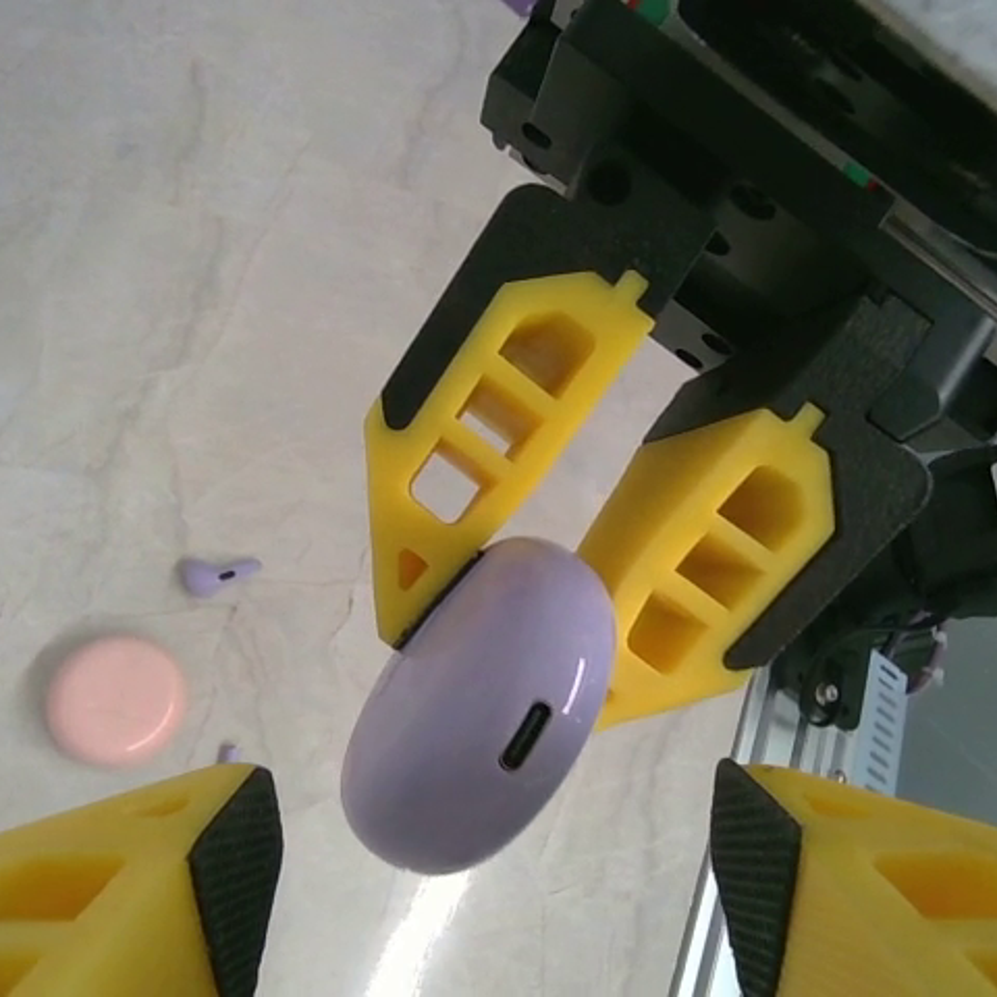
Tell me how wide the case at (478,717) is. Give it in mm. 26 millimeters or so.
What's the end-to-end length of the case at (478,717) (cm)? 4.4 centimeters, roughly.
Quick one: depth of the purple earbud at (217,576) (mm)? The camera is 345 millimeters from the purple earbud at (217,576).
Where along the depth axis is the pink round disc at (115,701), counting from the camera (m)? 0.304 meters or so.
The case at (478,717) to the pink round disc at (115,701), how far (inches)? Just about 10.1 inches.
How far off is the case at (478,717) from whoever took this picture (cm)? Estimated at 9.3 centimeters.
